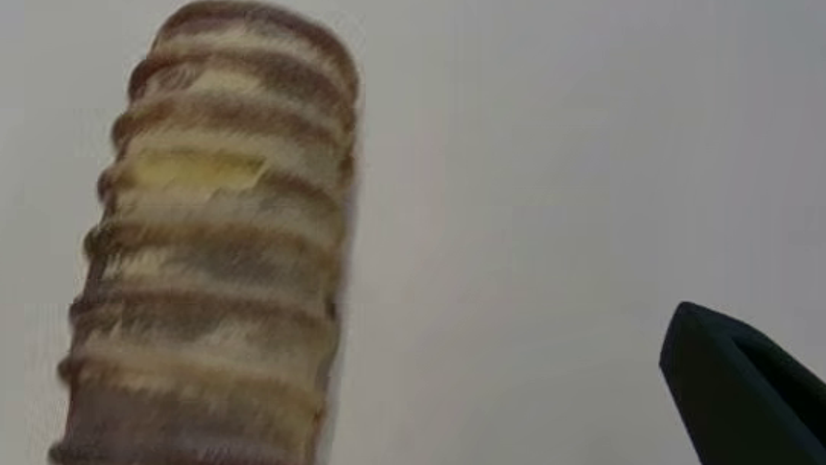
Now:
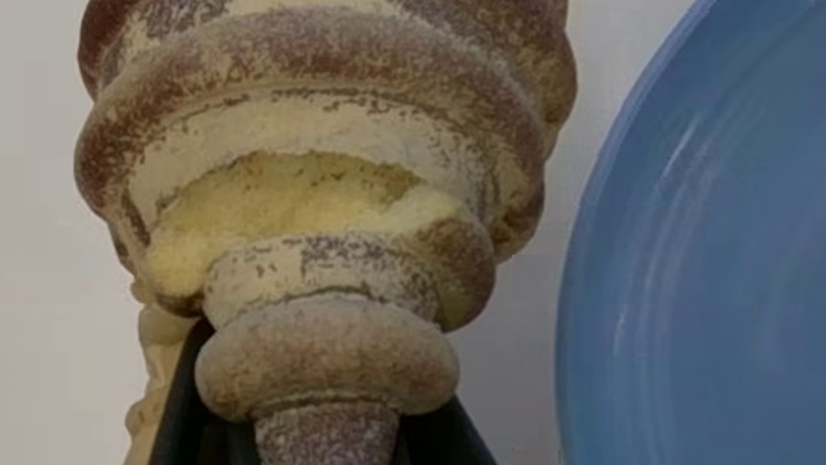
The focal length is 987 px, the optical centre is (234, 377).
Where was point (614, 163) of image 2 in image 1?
out of view
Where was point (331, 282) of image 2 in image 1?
moved
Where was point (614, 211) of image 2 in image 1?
out of view
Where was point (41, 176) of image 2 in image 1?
out of view
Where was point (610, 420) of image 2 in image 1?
out of view
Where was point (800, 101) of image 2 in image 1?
out of view
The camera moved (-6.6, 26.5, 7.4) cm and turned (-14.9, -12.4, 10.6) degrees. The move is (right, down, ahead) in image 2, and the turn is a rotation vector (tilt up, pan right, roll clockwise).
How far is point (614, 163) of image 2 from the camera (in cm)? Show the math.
In image 1: out of view, so can't triangulate
Depth ≈ 18.0 cm
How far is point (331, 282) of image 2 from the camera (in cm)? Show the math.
In image 1: it moved, so can't triangulate
Depth ≈ 9.3 cm
